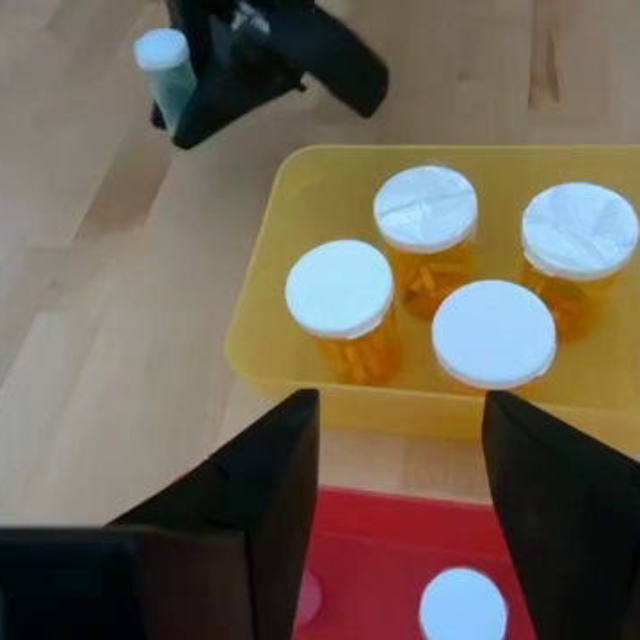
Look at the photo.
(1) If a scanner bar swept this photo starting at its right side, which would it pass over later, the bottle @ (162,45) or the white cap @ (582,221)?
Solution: The bottle.
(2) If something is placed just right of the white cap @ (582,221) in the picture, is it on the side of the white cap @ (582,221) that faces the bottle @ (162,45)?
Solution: No.
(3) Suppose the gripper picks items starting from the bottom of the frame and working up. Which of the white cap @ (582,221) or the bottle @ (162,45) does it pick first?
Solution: The white cap.
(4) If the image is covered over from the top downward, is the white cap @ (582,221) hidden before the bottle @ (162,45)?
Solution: No.
